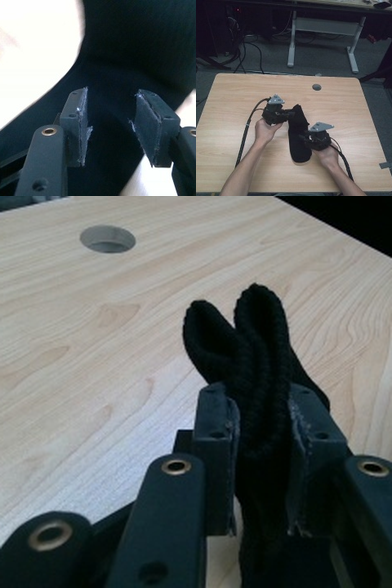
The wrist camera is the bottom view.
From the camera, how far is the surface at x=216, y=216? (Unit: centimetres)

40.1 cm

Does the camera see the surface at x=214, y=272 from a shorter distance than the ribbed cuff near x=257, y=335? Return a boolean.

false

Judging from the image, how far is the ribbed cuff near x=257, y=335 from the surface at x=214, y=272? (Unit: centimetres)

22.4 cm

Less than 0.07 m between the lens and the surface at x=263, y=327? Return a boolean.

false

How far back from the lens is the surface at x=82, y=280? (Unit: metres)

0.293 m

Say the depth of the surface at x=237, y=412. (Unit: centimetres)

9.6 cm

